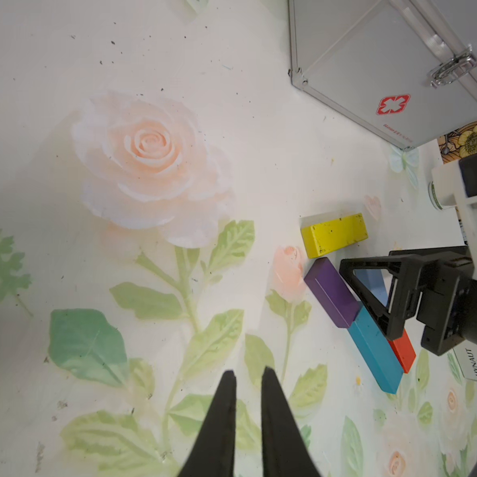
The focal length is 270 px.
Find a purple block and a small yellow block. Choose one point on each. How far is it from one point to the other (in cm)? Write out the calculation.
Purple block: at (328, 287), depth: about 25.4 cm
Small yellow block: at (328, 236), depth: about 26.9 cm
Gap in the image plane: about 4.4 cm
Depth gap = 26.9 - 25.4 = 1.5 cm
Total distance = sqrt(gap in the image plane^2 + depth gap^2) = sqrt(4.4^2 + 1.5^2) = 4.6 cm
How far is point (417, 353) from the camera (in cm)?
34.4
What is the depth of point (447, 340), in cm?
21.6
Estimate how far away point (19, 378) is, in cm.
13.4
